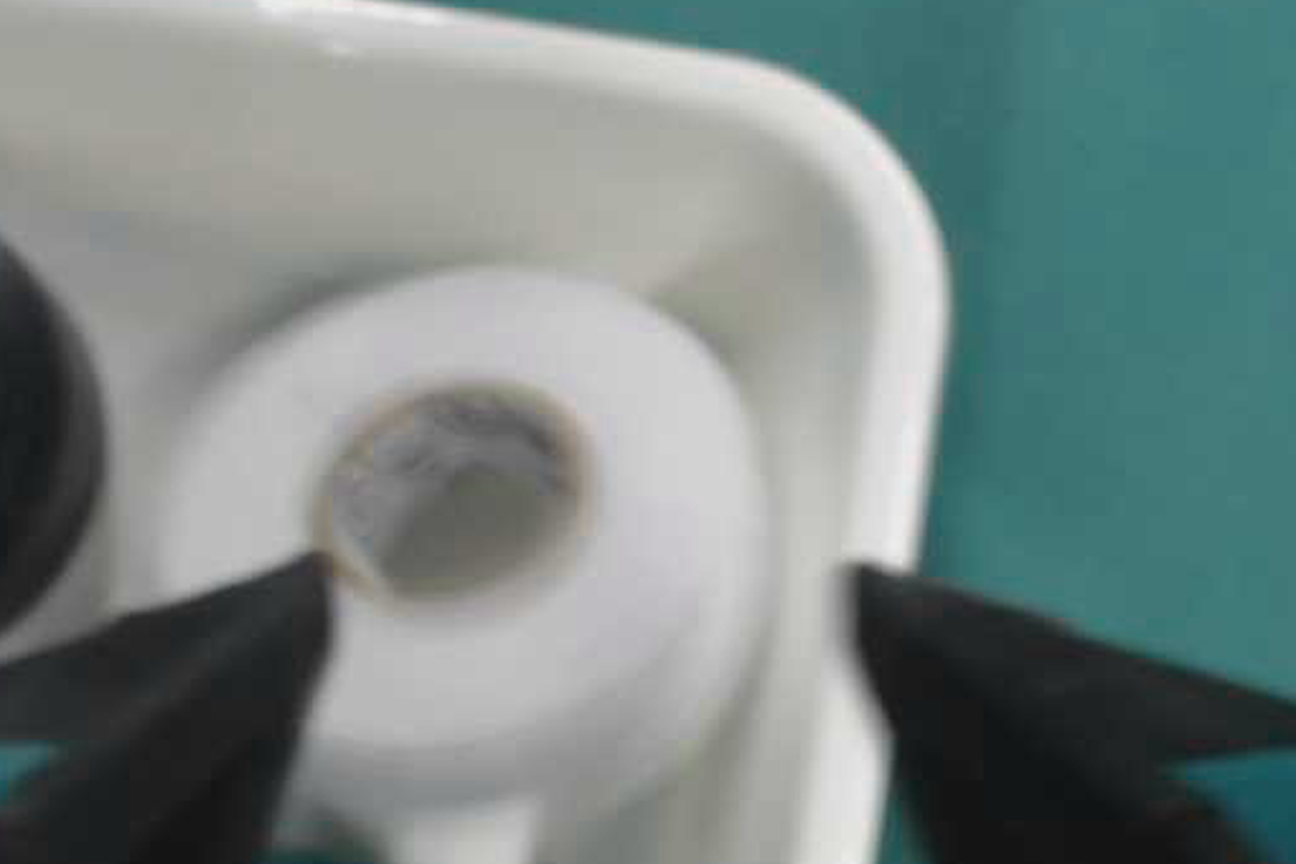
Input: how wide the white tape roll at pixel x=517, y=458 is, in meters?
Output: 0.081 meters
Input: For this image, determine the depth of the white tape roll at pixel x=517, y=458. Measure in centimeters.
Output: 22.4 centimeters
